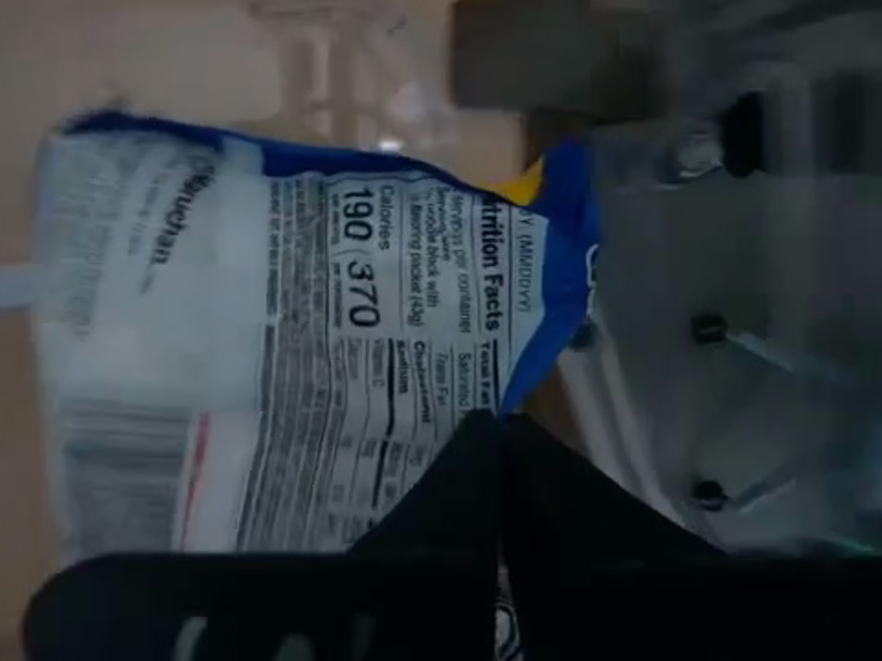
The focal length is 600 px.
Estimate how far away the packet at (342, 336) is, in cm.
11.8
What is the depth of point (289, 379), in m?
0.120
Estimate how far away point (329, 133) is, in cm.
15.4
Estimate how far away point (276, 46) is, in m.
0.146
